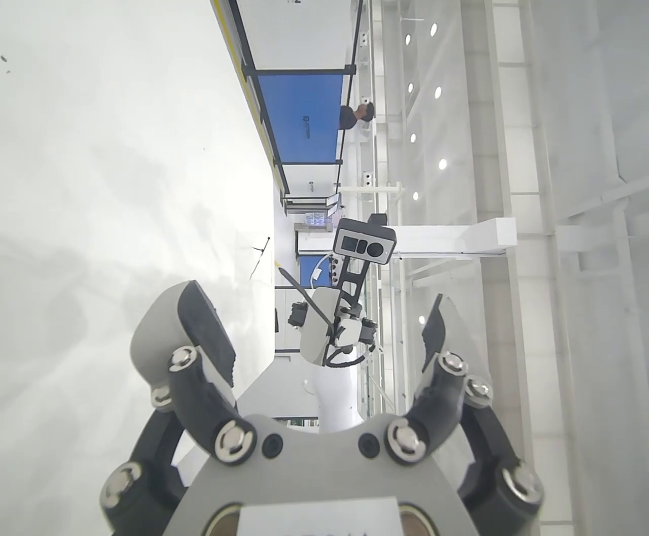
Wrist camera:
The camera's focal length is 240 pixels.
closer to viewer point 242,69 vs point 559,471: point 242,69
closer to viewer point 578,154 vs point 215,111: point 215,111
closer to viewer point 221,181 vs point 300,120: point 221,181
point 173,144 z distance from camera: 23 cm
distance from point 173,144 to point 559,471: 491 cm
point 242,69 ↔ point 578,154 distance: 419 cm
